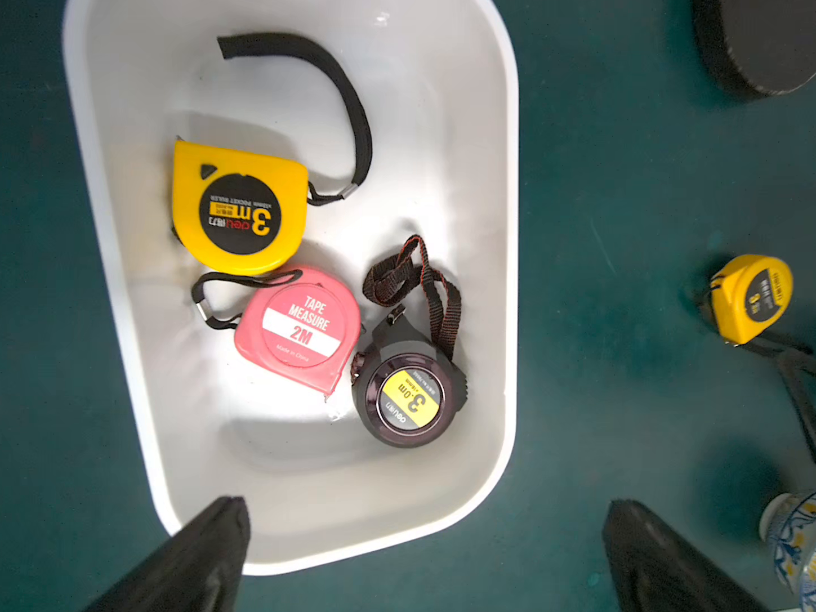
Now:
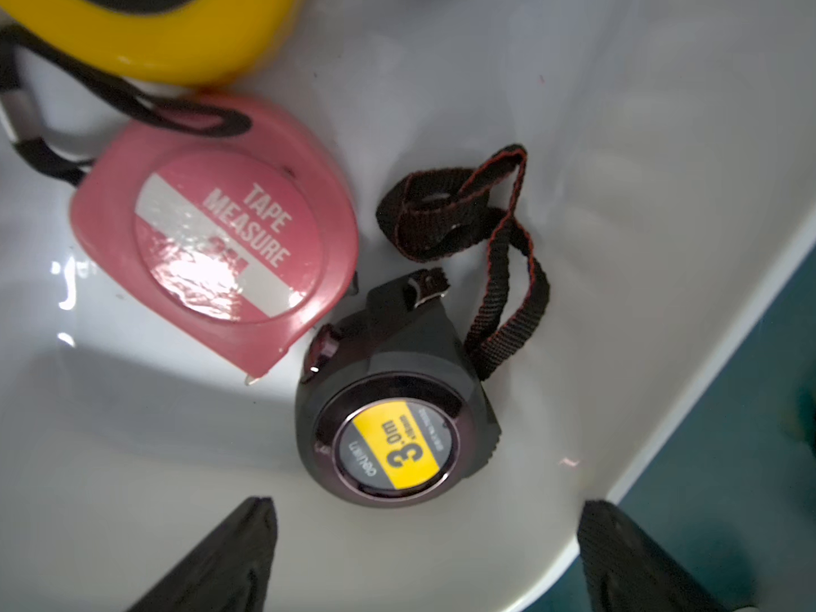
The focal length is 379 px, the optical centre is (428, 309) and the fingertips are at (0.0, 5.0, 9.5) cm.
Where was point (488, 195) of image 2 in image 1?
[410, 259]
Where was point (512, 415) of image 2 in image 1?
[470, 367]
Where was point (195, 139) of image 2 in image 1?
[281, 287]
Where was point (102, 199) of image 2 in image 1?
[248, 328]
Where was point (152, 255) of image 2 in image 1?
[272, 345]
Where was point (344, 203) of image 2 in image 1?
[348, 292]
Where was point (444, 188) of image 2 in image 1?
[389, 267]
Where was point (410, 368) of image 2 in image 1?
[399, 352]
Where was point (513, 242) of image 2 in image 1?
[434, 279]
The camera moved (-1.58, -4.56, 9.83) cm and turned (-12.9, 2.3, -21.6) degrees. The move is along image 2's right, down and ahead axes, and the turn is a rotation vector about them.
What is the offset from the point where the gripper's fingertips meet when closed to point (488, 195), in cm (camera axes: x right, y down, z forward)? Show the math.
Match in image 1: (410, 259)
Lens distortion: small
Corrected for the turn = (410, 259) rotated by (12.9, -2.3, 21.6) degrees = (431, 163)
Shift in x = 431 - 488 = -57 px
Pixels from centre = 431 - 428 = 3 px
Depth = (focal length * move right - pixels from centre * move ahead) / shift = (379 * (-1.58) - 3 * 9.83) / (-57) = (-598.82 - 29.49) / (-57) = -628.31 / (-57) = 11.0 cm
Right of the camera: about 1.7 cm
Down from the camera: about -3.1 cm
Offset = (right, down, depth) - fingertips = (1.7, -3.1, 11.0) - (0.0, 5.0, 9.5) = (1.7, -8.1, 1.5) cm
Between the fingers? no
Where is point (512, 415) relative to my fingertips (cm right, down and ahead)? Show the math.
Match in image 1: (470, 367)
Lens distortion: small
Corrected for the turn = (470, 367) rotated by (12.9, -2.3, 21.6) degrees = (446, 291)
Shift in y = 291 - 415 = -124 px
Pixels from centre = 291 - 309 = -18 px
Depth = (focal length * move down - pixels from centre * move ahead) / shift = (379 * (-4.56) - (-18) * 9.83) / (-124) = (-1728.24 - (-176.94)) / (-124) = -1551.3 / (-124) = 12.5 cm
Right of the camera: about 2.8 cm
Down from the camera: about 3.3 cm
Offset = (right, down, depth) - fingertips = (2.8, 3.3, 12.5) - (0.0, 5.0, 9.5) = (2.8, -1.7, 3.0) cm
Between the fingers? no
